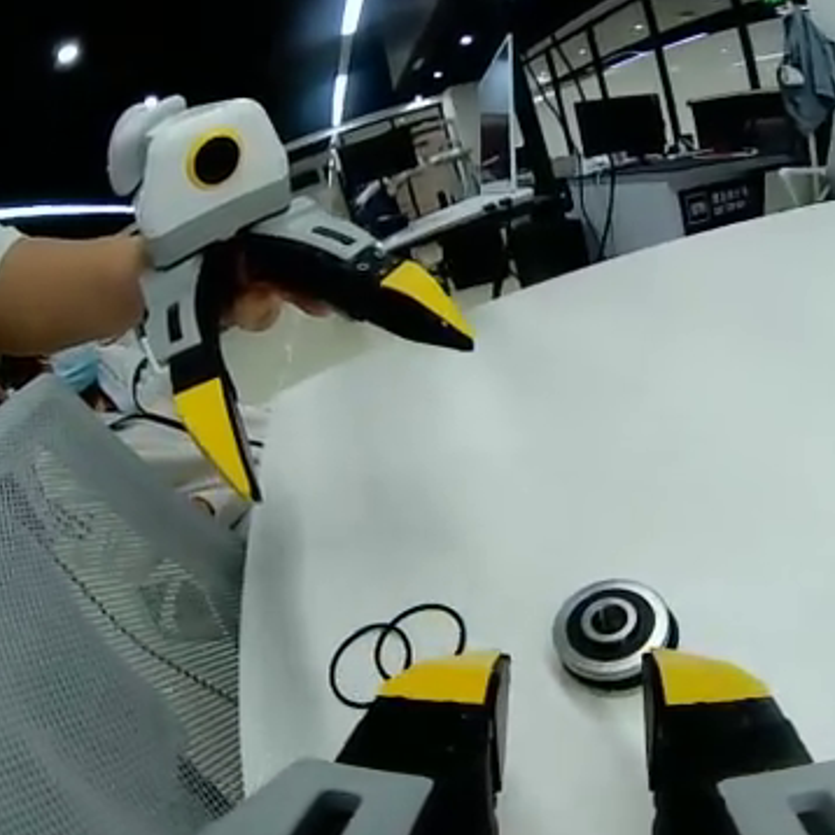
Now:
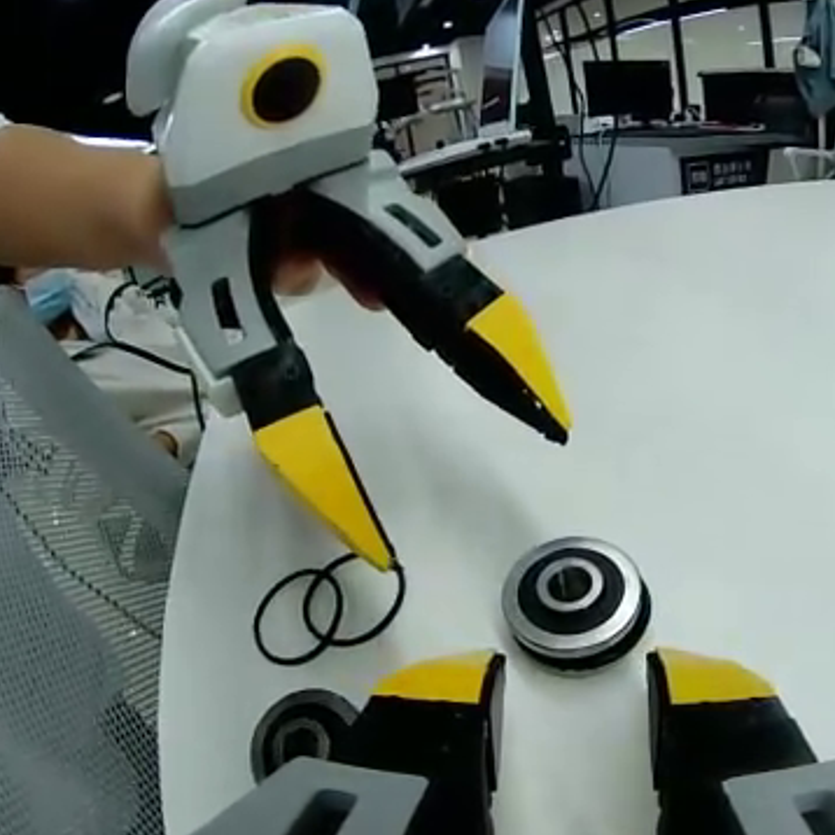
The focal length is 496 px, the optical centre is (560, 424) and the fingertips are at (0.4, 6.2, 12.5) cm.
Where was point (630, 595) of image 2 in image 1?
[660, 625]
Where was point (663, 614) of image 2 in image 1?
[685, 639]
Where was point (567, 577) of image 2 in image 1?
[607, 613]
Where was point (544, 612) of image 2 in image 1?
[589, 643]
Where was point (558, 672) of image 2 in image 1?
[602, 693]
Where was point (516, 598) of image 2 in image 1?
[565, 632]
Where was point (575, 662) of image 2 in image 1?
[615, 683]
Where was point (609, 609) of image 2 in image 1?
[643, 638]
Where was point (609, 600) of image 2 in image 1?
[643, 631]
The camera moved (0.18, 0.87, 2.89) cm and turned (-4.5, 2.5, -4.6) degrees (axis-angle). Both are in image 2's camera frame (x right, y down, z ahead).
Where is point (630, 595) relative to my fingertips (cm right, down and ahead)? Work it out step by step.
Match in image 1: (660, 625)
Lens distortion: too large to triangulate
Depth by eye ≈ 13.5 cm
Right of the camera ≈ 2.0 cm
Down from the camera ≈ 4.9 cm
From the fingertips = (right, down, depth) - fingertips = (2.0, 4.9, 13.5) - (0.4, 6.2, 12.5) = (1.6, -1.3, 1.0) cm
Between the fingers? maybe
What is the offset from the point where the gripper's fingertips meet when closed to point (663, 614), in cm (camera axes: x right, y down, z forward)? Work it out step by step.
Match in image 1: (685, 639)
Lens distortion: too large to triangulate
Depth by eye ≈ 14.6 cm
Right of the camera ≈ 3.2 cm
Down from the camera ≈ 6.0 cm
From the fingertips = (right, down, depth) - fingertips = (3.2, 6.0, 14.6) - (0.4, 6.2, 12.5) = (2.8, -0.2, 2.1) cm
Between the fingers? no
